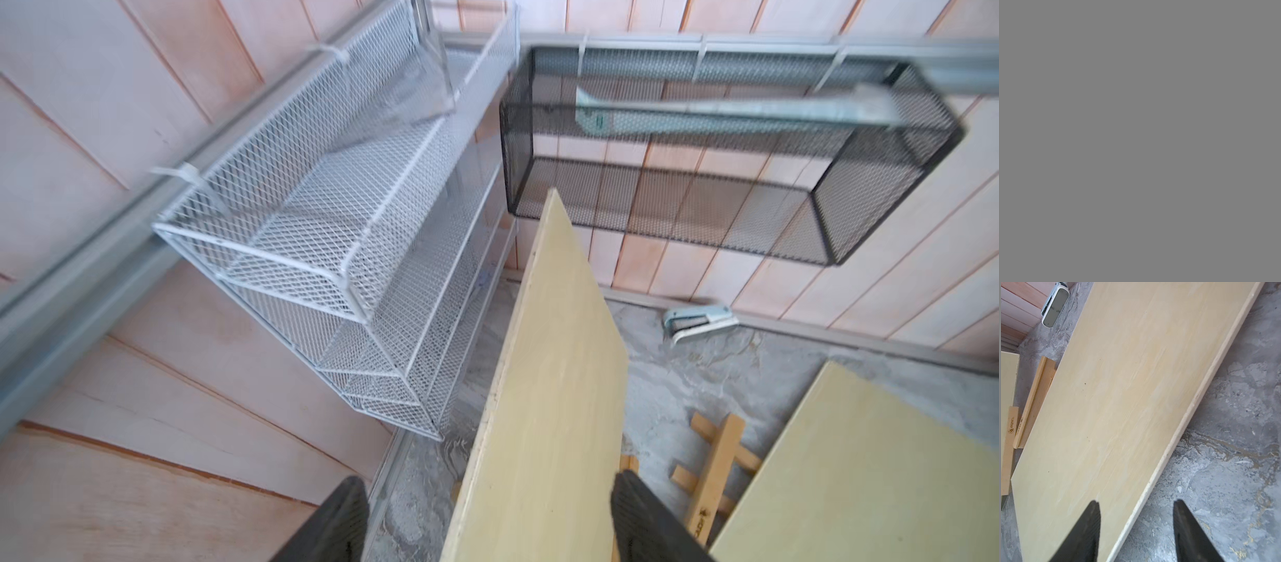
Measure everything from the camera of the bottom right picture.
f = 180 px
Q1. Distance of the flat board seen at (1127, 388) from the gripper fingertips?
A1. 5.0 in

